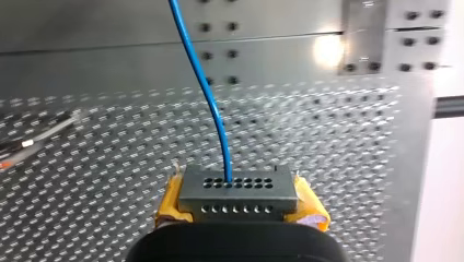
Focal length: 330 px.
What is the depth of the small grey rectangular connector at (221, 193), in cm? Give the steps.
True size ≈ 4.1 cm
Opposite edges: (180, 193), (294, 193)
Size in pixels = 294 - 180 = 114 px
Distance = focal length × true size / size in pixels = 330 × 4.1 / 114 = 11.9 cm
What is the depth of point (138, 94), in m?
0.40
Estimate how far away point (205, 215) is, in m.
0.12
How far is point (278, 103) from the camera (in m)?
0.41
